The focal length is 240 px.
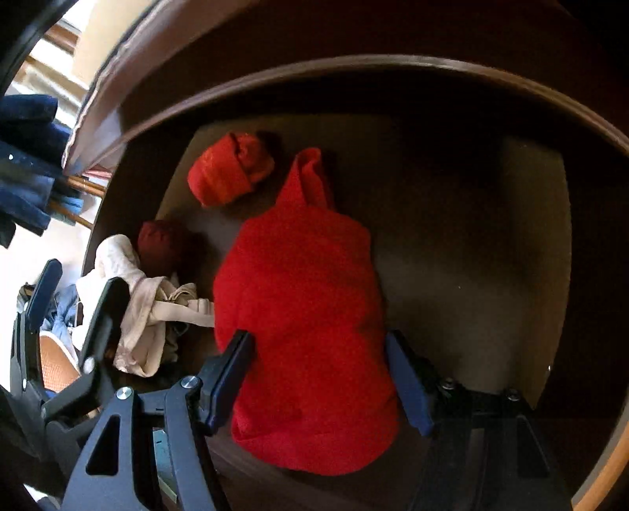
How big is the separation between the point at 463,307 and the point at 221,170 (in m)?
0.186

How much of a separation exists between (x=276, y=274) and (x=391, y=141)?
4.80 inches

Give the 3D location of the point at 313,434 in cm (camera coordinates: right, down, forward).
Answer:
(-0.2, 7.4, 9.1)

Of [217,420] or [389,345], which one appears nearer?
[217,420]

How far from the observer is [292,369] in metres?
0.100

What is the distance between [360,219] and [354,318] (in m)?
0.069

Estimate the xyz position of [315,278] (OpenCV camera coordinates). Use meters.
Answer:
(-0.001, 0.003, 0.108)

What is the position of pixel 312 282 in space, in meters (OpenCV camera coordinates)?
(-0.002, 0.005, 0.107)

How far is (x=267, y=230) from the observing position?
0.122 m

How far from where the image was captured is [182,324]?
0.183m

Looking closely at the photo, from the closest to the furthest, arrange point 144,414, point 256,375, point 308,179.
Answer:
1. point 144,414
2. point 256,375
3. point 308,179

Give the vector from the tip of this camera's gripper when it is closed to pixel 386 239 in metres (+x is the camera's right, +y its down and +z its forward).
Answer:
(0.040, -0.055, 0.009)

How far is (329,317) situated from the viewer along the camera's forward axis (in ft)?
0.338

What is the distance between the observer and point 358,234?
0.128 m

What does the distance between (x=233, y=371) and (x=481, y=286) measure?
13.2cm

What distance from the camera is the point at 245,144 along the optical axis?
0.159 m

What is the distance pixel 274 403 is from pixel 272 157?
0.176 meters

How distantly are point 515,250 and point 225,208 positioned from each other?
0.216 meters

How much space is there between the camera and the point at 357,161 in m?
0.154

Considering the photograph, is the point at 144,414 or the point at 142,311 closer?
the point at 144,414

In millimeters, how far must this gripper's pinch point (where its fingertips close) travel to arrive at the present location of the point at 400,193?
99

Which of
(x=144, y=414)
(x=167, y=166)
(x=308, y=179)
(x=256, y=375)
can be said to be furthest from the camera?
(x=167, y=166)

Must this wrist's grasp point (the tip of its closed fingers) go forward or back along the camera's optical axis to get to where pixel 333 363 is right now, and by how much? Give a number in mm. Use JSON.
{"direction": "back", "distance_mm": 32}

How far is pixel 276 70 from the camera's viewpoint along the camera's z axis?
66 mm

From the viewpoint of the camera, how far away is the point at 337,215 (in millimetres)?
127

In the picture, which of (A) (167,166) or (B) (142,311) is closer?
(B) (142,311)

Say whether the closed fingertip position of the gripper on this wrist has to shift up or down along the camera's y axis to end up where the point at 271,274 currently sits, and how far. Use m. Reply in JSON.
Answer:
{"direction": "up", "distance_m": 0.035}
